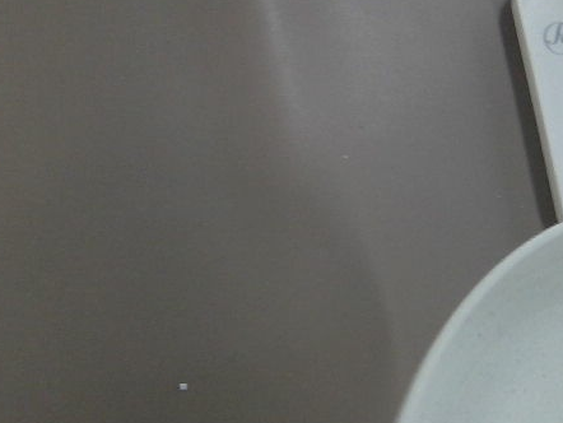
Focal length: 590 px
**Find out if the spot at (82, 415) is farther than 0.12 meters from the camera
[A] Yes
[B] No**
A

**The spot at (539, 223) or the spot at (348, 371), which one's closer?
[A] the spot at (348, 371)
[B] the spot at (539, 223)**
A

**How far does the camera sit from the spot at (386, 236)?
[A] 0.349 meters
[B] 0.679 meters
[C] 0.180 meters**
A

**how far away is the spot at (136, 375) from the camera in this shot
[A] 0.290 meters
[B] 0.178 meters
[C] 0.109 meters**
A

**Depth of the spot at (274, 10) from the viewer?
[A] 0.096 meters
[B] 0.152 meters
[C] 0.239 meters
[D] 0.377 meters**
D

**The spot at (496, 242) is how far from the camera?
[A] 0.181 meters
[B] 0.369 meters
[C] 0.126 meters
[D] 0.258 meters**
B

